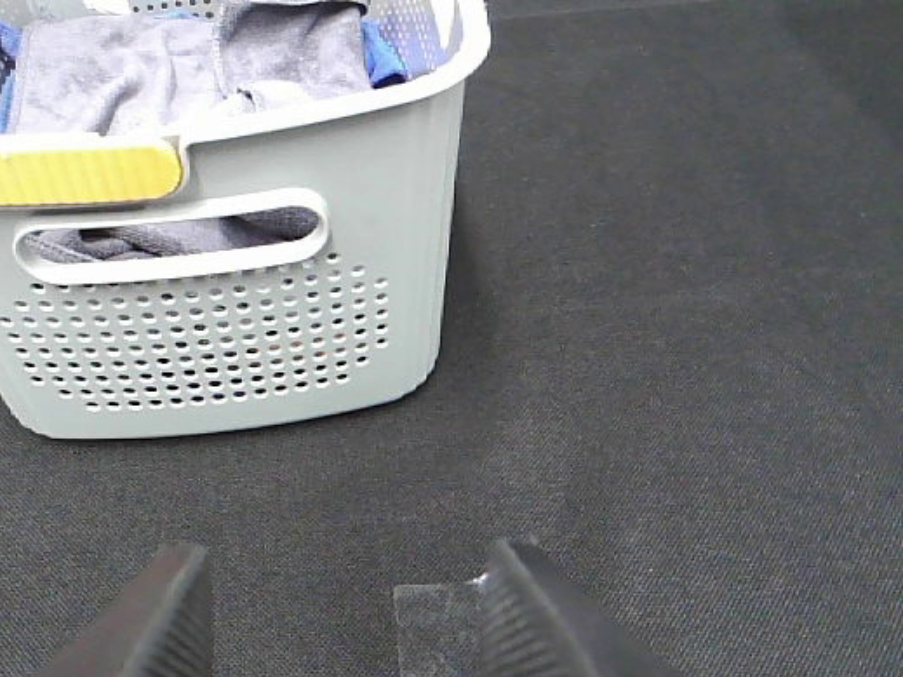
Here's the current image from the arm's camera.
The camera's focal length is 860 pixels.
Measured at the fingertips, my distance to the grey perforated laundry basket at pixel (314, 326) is 275 mm.
